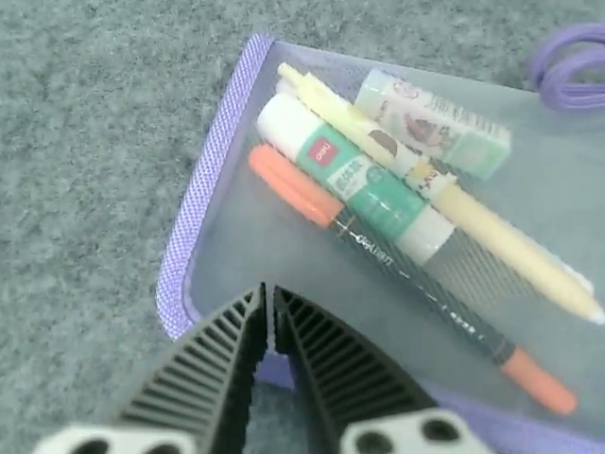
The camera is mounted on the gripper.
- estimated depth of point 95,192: 16.9 cm
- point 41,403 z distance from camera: 14.5 cm
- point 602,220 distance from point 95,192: 20.2 cm
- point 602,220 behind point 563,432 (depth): 2.7 cm
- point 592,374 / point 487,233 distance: 6.1 cm
